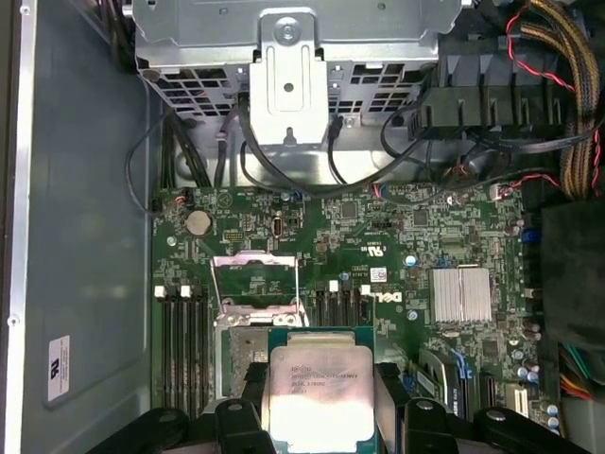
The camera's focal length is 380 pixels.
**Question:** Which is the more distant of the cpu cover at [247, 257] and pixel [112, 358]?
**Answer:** the cpu cover at [247, 257]

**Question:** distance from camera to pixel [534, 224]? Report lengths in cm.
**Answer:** 29.1 cm

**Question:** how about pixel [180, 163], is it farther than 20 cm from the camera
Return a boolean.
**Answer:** true

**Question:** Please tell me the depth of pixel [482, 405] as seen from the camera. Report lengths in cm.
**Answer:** 29.0 cm

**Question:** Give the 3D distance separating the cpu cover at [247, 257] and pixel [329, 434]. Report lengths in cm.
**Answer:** 17.5 cm

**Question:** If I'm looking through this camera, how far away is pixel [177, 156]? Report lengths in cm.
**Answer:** 33.0 cm

